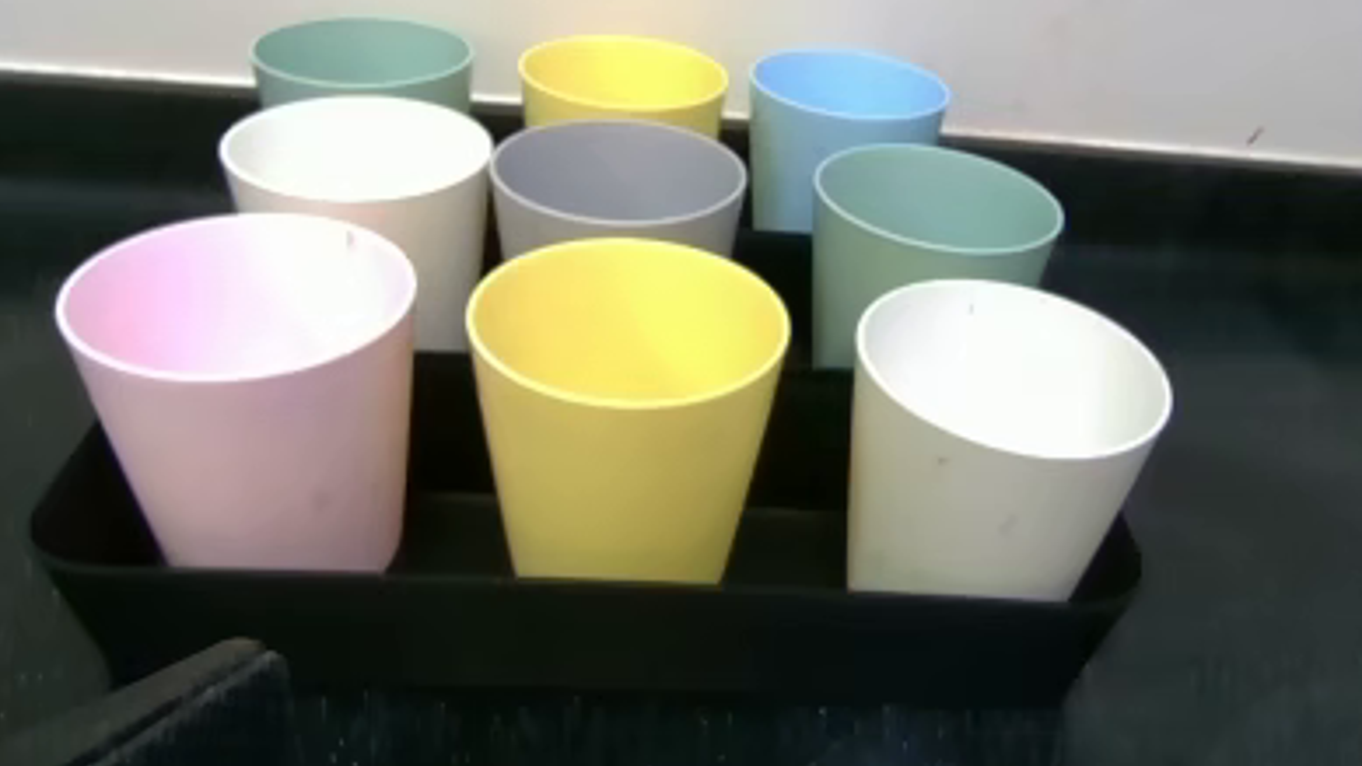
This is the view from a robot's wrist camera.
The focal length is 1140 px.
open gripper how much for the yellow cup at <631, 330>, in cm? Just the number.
7
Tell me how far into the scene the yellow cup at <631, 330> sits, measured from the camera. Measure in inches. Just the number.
12
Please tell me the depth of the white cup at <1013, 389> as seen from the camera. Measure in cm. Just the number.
32
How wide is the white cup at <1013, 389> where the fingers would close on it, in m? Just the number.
0.07
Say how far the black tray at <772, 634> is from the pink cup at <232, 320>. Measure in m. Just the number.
0.16
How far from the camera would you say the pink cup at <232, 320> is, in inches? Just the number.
12
